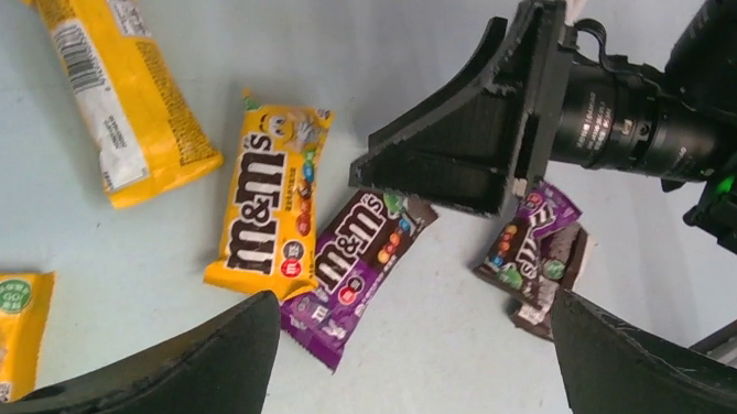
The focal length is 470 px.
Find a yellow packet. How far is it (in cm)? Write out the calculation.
Pixel: (159, 154)
Edges: (72, 90), (156, 45)
Size in the image = √((156 − 72)² + (90 − 45)²) = 95 px
True size ≈ 4.9 cm
Distance = focal length × true size ÷ size in the image = 470 × 4.9 ÷ 95 = 24.2 cm
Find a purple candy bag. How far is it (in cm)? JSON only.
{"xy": [367, 239], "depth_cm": 31.9}
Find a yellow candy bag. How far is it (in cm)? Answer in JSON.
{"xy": [0, 303], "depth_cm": 22.0}
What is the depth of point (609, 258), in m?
0.488
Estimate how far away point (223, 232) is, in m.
0.275
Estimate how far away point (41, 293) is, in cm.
23.4
